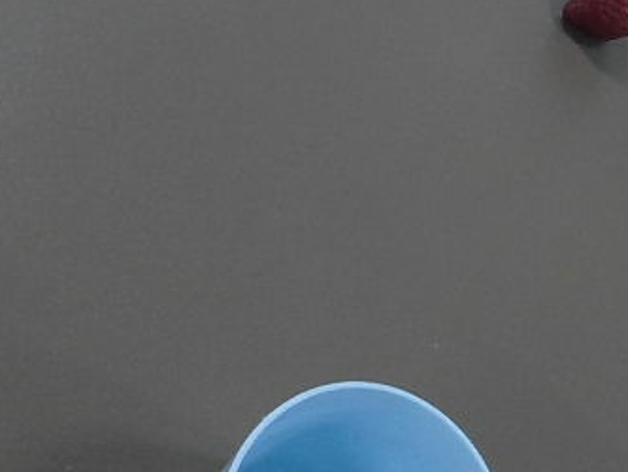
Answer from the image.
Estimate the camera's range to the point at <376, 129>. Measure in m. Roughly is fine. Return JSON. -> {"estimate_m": 0.36}
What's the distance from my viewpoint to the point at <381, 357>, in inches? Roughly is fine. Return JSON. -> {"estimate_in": 13}
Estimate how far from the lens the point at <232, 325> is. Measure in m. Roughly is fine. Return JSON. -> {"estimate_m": 0.31}
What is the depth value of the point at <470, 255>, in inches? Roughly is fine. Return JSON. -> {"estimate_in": 14}
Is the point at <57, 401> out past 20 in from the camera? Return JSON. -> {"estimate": false}
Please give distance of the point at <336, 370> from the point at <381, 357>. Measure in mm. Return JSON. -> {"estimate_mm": 19}
